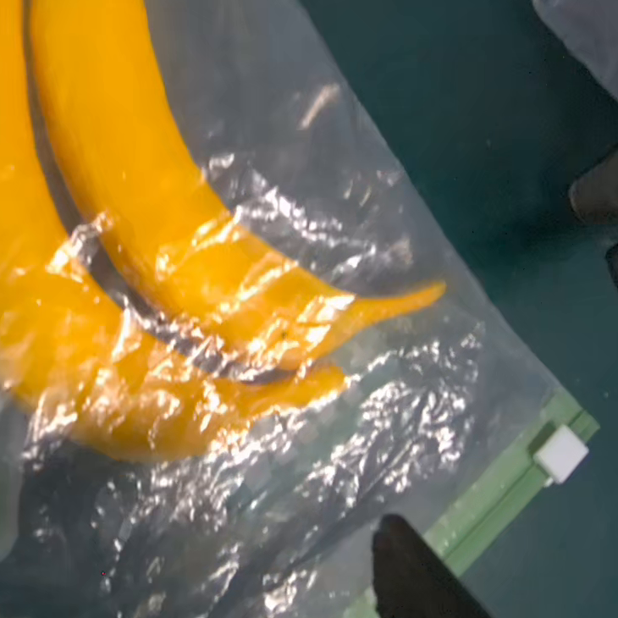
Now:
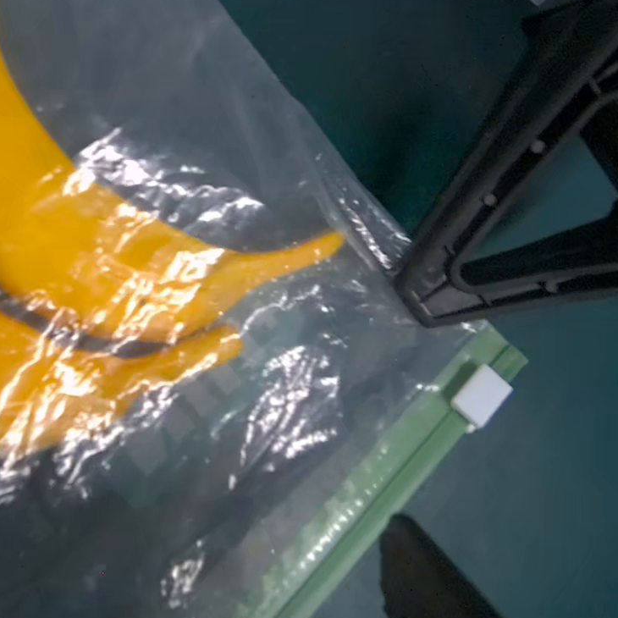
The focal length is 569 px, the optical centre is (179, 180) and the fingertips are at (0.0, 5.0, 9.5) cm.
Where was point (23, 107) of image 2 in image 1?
[192, 163]
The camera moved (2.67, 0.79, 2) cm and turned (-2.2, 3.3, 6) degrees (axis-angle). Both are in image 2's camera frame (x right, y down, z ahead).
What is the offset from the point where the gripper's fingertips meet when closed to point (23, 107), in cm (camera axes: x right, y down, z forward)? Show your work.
Same point in image 1: (192, 163)
Lens distortion: small
With the camera's turn undone = (192, 163) rotated by (2.2, -3.3, -6) degrees = (156, 142)
Shift in x = 156 − 23 = 133 px
Pixels from centre = 156 − 179 = -23 px
Depth = (focal length × move right − pixels from centre × move ahead) / shift = (569 × 2.67 − (-23) × 2) / 133 = (1519.23 − (-46)) / 133 = 1565.23 / 133 = 11.8 cm
Right of the camera = (x − centre x) × depth / focal length = (23 − 179) × 11.8 / 569 = -3.2 cm
Down from the camera = (y − centre y) × depth / focal length = (107 − 180) × 11.8 / 569 = -1.5 cm
Offset = (right, down, depth) − fingertips = (-3.2, -1.5, 11.8) − (0.0, 5.0, 9.5) = (-3.2, -6.5, 2.3) cm
Is that point where the fingertips would close? no
